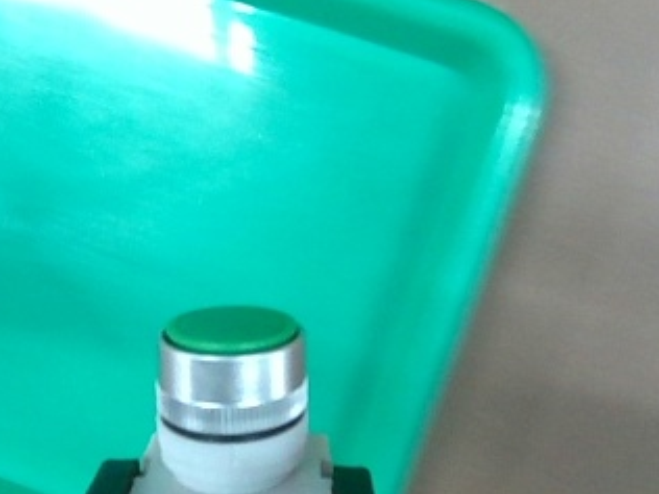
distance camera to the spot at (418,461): 317 millimetres
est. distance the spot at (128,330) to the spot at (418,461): 124 millimetres
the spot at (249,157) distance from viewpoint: 298 millimetres
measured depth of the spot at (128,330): 313 millimetres
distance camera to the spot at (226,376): 135 millimetres
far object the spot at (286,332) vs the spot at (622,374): the spot at (622,374)
